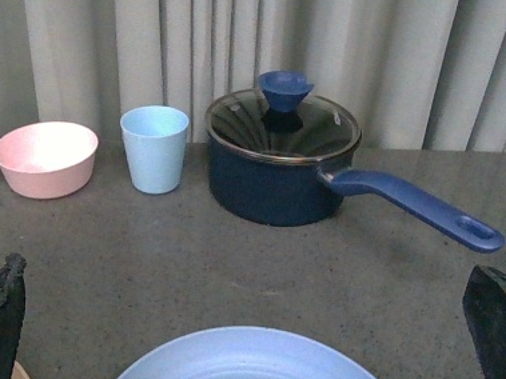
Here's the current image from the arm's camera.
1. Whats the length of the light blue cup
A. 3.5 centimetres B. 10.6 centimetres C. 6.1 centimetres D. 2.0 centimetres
B
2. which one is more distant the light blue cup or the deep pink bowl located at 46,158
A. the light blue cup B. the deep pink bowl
B
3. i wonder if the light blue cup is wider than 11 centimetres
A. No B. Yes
A
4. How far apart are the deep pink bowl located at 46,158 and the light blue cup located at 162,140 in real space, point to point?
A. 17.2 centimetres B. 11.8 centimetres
A
